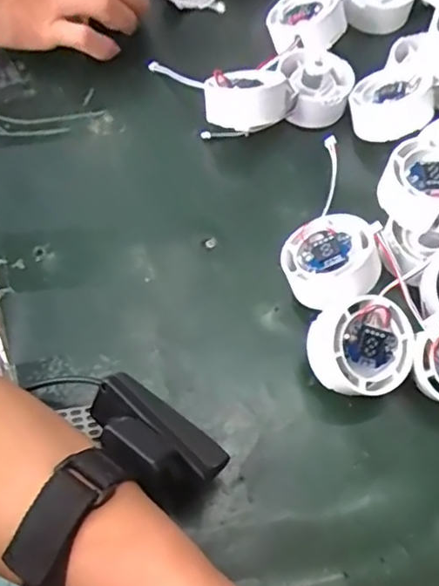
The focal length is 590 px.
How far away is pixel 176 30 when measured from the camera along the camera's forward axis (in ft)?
1.738

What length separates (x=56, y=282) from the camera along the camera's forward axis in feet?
1.228

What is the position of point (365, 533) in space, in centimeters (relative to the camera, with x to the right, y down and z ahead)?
(7.5, 12.3, 29.2)

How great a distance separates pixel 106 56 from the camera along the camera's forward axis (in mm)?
463

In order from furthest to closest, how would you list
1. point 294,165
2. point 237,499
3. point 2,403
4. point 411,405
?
1. point 294,165
2. point 411,405
3. point 237,499
4. point 2,403

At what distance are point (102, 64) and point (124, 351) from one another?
236mm

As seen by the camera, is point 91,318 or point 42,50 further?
point 42,50

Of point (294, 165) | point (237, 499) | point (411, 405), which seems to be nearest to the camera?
point (237, 499)

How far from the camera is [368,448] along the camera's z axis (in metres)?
0.328

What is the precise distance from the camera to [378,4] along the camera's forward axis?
0.499 metres

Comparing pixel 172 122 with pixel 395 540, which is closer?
pixel 395 540

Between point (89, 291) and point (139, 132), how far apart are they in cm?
14.2

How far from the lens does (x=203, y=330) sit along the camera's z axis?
0.361 metres

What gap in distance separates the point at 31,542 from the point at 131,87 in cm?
34.6

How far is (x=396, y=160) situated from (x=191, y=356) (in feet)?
0.554

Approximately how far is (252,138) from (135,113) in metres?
0.088

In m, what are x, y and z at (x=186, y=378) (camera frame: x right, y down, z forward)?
(-0.019, 0.050, 0.344)

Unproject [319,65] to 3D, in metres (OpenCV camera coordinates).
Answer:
(0.069, -0.156, 0.439)

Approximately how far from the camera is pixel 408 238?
38.8 centimetres

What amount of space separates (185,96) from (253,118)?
0.061 m

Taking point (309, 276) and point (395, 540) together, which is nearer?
point (395, 540)

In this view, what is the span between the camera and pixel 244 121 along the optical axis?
0.414 meters

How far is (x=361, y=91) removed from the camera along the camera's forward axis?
44.1cm
